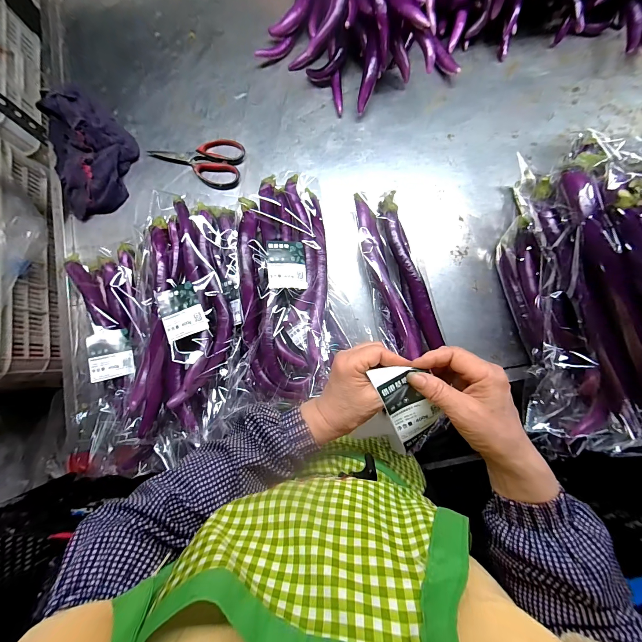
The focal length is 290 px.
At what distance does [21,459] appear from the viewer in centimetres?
98.6

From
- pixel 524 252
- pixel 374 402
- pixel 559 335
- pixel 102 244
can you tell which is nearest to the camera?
pixel 374 402

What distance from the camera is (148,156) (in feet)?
1.921

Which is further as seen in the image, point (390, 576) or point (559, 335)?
point (559, 335)

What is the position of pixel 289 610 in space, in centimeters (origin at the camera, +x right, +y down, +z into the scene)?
(-1.8, 17.0, 17.0)

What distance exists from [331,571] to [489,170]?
2.156 feet

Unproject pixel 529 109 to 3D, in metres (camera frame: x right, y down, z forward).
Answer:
(0.401, -0.406, 0.558)

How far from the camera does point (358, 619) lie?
0.520ft

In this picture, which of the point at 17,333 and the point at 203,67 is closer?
the point at 203,67

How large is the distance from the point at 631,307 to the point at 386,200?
351 mm

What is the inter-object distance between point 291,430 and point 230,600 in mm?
164

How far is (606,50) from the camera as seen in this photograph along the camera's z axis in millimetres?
566

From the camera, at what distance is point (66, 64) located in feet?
2.087

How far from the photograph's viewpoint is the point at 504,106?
1.834 ft

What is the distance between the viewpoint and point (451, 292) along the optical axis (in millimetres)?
527

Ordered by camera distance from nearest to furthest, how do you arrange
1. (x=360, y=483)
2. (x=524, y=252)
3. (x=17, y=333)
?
(x=360, y=483) < (x=524, y=252) < (x=17, y=333)

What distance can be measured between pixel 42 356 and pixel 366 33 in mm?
1021

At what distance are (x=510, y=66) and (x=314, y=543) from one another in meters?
0.841

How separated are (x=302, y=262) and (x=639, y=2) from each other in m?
0.771

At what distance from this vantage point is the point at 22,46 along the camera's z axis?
86.0 centimetres

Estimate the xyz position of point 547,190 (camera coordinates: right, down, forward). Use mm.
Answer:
(308, -178, 396)

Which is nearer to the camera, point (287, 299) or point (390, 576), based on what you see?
point (390, 576)

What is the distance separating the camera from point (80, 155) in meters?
0.560
